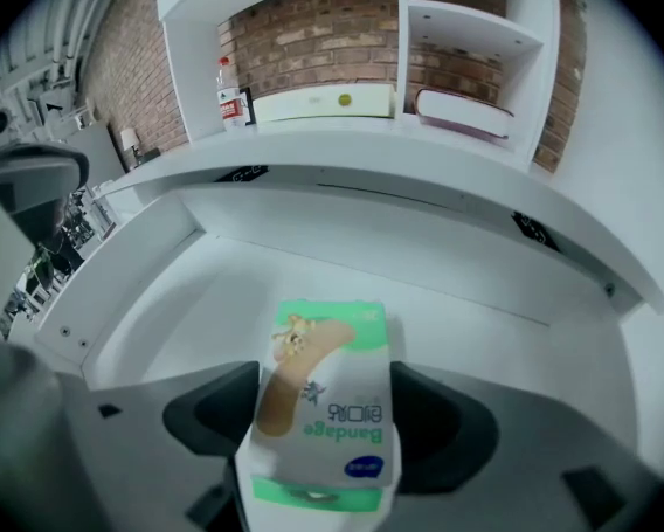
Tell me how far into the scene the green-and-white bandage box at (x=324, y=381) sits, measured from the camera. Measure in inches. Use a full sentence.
The green-and-white bandage box at (x=324, y=381) appears at a camera distance of 3.1 in.
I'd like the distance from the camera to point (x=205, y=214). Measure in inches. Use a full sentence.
From where the picture was taken, point (x=205, y=214) is about 8.5 in away.
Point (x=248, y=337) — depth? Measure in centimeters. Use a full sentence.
Seen from the camera, point (x=248, y=337) lies at a depth of 12.8 cm.
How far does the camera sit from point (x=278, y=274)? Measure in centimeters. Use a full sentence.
The distance between the lens and point (x=278, y=274) is 17.8 cm.
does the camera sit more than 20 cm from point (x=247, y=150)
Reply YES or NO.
NO
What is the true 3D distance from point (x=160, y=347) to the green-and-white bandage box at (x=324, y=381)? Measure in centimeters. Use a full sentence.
The straight-line distance between point (x=160, y=347) and the green-and-white bandage box at (x=324, y=381) is 16.6 cm.
